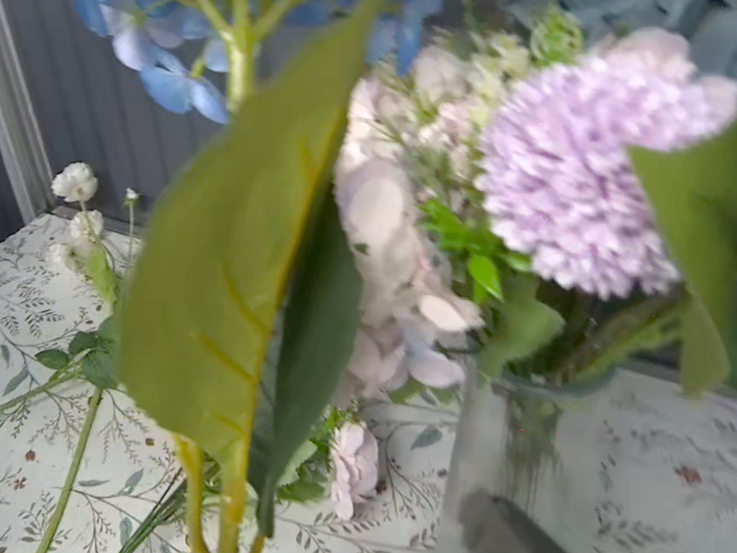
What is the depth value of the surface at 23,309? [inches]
25.4 inches
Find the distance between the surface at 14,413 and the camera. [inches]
20.7 inches
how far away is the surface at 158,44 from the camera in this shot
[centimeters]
20.4 centimeters
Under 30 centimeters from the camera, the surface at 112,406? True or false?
false
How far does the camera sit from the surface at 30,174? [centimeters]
79.9 centimeters
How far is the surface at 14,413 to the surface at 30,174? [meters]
0.421 meters
